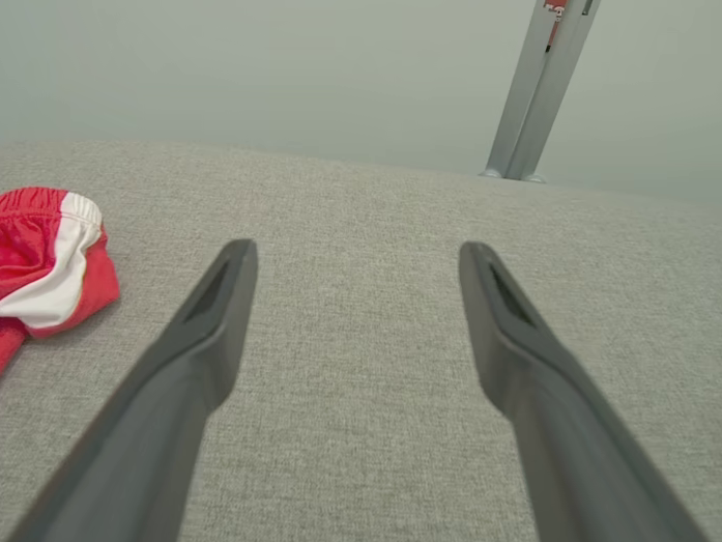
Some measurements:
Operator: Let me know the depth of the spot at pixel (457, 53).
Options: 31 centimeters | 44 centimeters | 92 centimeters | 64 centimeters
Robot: 64 centimeters
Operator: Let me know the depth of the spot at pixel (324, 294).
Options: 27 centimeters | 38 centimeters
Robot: 27 centimeters
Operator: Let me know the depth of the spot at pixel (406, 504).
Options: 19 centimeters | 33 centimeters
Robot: 19 centimeters
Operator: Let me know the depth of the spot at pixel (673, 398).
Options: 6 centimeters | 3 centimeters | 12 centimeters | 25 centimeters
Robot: 25 centimeters
